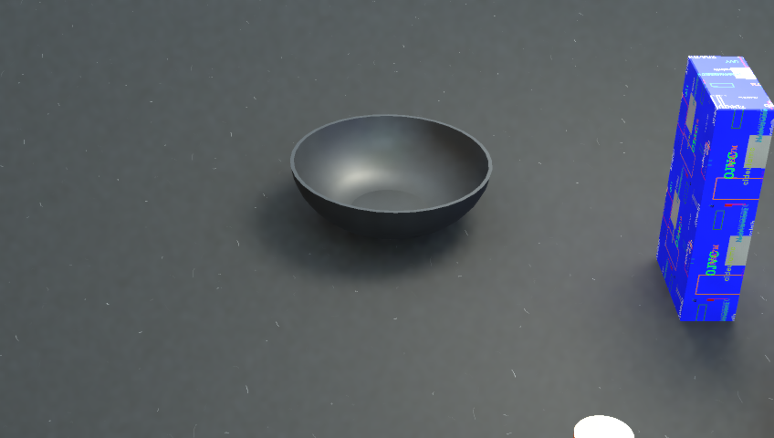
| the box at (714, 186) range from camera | 922mm. |
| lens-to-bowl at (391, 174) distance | 1140mm. |
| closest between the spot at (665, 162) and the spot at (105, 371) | The spot at (105, 371). |
